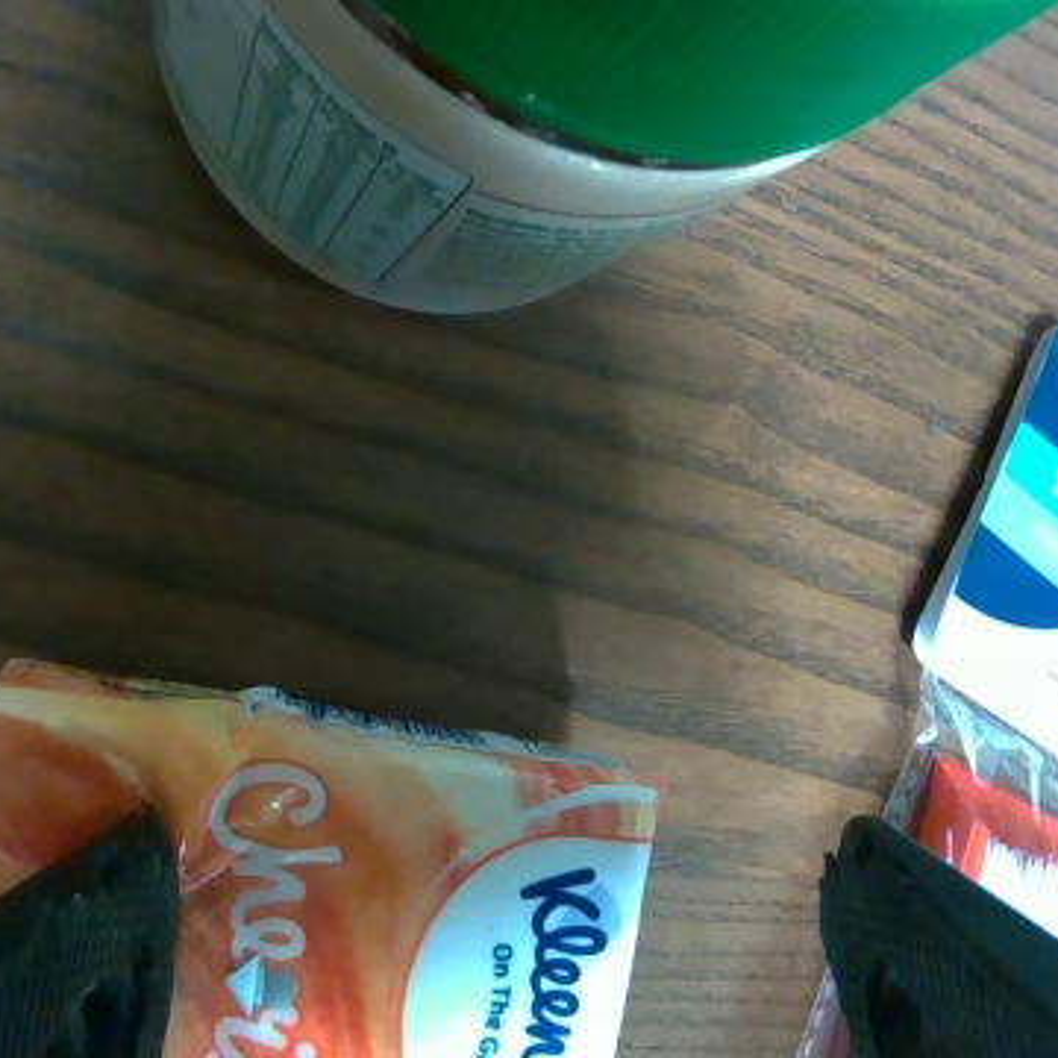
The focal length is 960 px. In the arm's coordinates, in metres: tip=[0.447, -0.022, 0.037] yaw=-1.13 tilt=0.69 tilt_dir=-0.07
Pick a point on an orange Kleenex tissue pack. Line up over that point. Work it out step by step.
Orange Kleenex tissue pack: pixel (315, 880)
Going straight down, the gripper lands at: (473, 858)
Error right in the picture ≈ -0.016 m
Error up in the picture ≈ -0.001 m
Picture right, in the arm's axes = (cos(yaw), sin(yaw)) = (cos(-1.13), sin(-1.13)) = (0.427, -0.904)
Picture up, in the arm's axes = (-sin(yaw), cos(yaw)) = (0.904, 0.427)
Move = error right × picture right + error up × picture up = -0.016 × (0.427, -0.904) + (-0.001) × (0.904, 0.427) = (-0.008, 0.014) m
Goal = tip + move = (0.447, -0.022) + (-0.008, 0.014) = (0.439, -0.008) m
Distance to move = √((-0.008)² + 0.014²) = 0.016 m
Lined up to begin with (within 0.02 m)? 0.016 < 0.02, so yes
